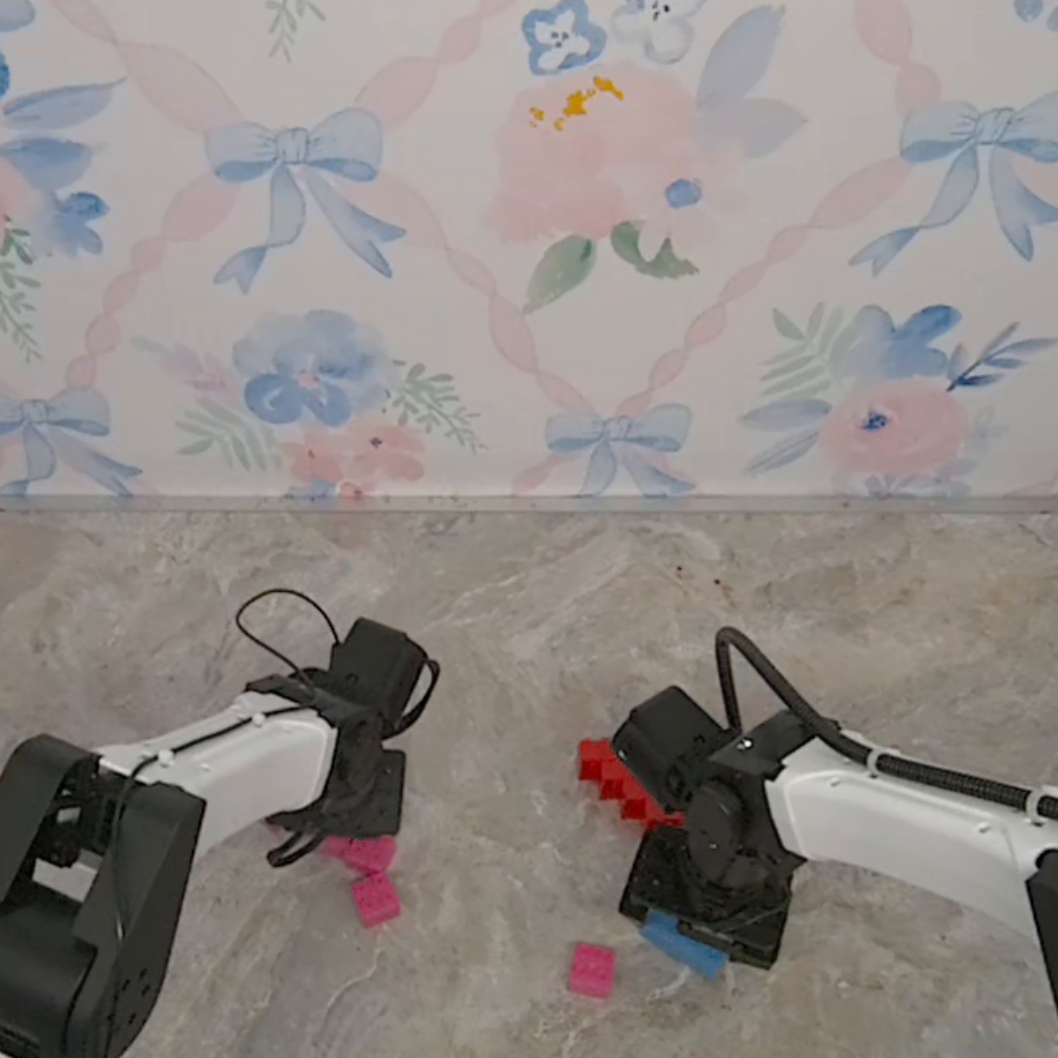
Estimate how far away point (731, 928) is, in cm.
83.7
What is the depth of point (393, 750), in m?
0.696
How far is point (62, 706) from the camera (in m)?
1.073
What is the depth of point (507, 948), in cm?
93.6
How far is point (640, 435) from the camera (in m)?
1.205
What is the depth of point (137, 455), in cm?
122.8
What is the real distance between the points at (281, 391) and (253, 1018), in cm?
58.0
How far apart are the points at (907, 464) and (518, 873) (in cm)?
60.6
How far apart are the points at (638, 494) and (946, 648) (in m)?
0.338
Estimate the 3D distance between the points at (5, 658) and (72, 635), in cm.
6.2
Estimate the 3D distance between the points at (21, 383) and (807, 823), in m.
0.850
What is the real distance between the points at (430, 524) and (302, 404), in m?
0.173
